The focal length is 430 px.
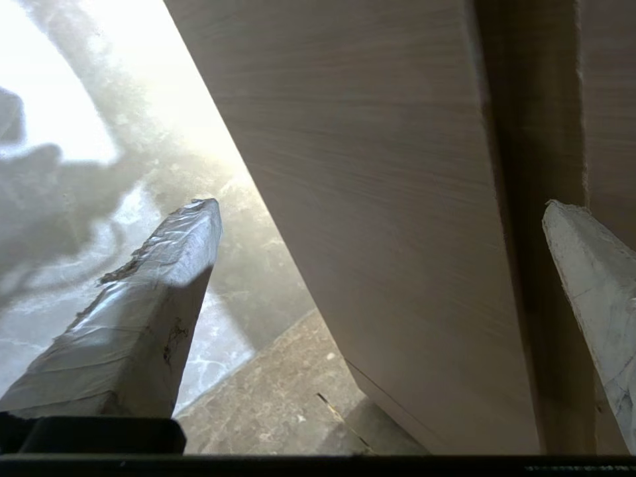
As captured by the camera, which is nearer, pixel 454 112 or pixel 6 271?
pixel 454 112

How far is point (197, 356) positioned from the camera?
2.043 ft

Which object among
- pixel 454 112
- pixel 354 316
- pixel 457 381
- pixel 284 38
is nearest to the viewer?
pixel 454 112

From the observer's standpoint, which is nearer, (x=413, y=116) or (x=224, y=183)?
(x=413, y=116)

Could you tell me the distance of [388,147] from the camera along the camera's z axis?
165mm

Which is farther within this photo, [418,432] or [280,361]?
[280,361]

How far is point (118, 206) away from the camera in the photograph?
504 millimetres

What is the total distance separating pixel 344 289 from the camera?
0.323m

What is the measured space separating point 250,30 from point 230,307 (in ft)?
1.521

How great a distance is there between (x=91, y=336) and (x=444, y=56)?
0.111 metres

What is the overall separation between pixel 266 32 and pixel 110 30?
350 millimetres

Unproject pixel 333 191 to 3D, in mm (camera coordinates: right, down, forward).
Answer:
(9, -25, 229)

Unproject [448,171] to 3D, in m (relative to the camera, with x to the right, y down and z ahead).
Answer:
(0.045, -0.023, 0.146)

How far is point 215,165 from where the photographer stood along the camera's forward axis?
1.798 ft

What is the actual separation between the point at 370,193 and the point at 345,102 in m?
0.045

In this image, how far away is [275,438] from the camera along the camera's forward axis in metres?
0.534

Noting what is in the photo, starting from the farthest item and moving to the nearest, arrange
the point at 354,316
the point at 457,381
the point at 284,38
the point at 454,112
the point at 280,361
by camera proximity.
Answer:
the point at 280,361 → the point at 354,316 → the point at 457,381 → the point at 284,38 → the point at 454,112

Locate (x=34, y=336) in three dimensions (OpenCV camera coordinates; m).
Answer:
(-0.313, 0.108, 0.493)

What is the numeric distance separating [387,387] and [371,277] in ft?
0.607

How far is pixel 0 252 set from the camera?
1.498ft

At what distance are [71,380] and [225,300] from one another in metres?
0.548

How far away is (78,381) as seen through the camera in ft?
0.228

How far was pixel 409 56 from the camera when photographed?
129 mm
